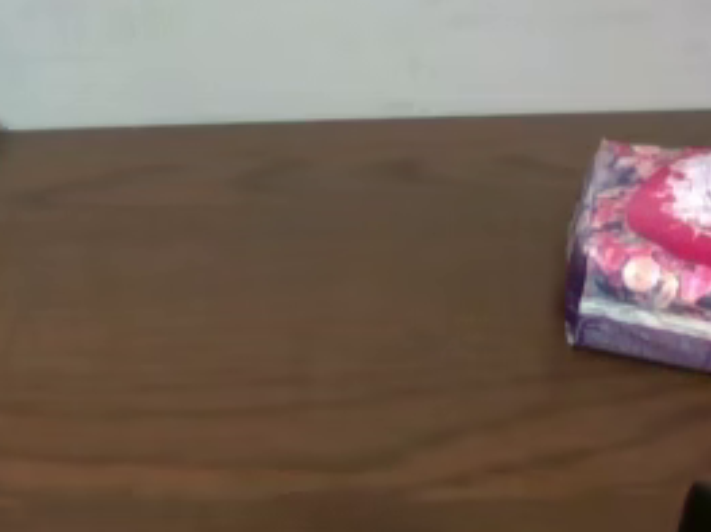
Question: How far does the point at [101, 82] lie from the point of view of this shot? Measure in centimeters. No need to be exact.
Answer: 57 centimeters

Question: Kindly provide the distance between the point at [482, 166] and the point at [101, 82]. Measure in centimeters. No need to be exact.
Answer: 25 centimeters

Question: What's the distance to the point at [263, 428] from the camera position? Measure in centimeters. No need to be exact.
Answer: 35 centimeters

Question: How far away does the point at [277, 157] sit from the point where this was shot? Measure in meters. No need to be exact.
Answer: 0.56 meters

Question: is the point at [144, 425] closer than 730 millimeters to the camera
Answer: Yes

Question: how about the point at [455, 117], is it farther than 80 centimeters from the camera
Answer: No

